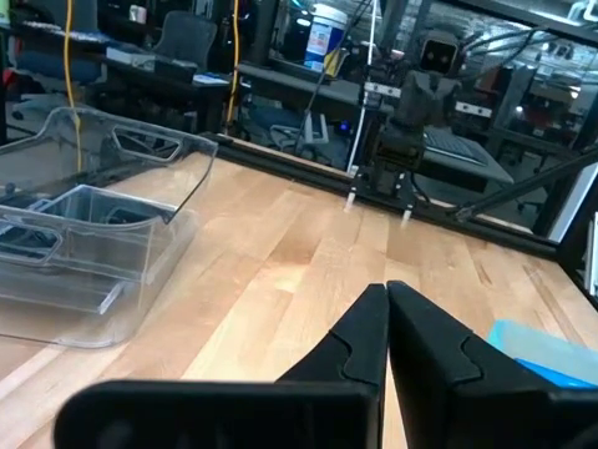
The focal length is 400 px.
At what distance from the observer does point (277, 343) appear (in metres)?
0.359

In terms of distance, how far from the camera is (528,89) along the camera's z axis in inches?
136.66

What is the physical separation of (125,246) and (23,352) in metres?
0.096

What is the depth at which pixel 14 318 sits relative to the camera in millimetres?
320

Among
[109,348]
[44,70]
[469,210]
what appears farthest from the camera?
[44,70]

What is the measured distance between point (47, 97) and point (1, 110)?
73.7cm

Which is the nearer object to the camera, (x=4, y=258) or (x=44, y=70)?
(x=4, y=258)

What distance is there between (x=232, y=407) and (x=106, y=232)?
1.016ft

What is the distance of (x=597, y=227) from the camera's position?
0.662 m

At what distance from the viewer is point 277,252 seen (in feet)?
1.676

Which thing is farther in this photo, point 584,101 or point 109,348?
point 584,101

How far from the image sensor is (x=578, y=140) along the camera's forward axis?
3.441 meters

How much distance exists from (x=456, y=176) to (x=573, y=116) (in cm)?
321.9

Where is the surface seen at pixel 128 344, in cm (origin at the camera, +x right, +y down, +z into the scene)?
(-13.0, 9.3, 32.2)

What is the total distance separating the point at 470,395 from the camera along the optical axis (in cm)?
5.1

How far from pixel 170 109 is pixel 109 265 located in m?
2.365

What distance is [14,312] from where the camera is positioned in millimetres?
327

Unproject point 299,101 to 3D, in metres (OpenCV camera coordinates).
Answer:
(0.004, -0.347, 1.150)

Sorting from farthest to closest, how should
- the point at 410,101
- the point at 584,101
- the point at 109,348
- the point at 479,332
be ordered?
1. the point at 584,101
2. the point at 410,101
3. the point at 479,332
4. the point at 109,348

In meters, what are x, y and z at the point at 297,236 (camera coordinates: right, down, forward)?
(-0.001, 0.017, 0.566)

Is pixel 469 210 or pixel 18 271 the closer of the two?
pixel 18 271

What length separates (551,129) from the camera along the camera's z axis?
11.418 ft

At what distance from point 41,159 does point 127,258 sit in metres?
0.243
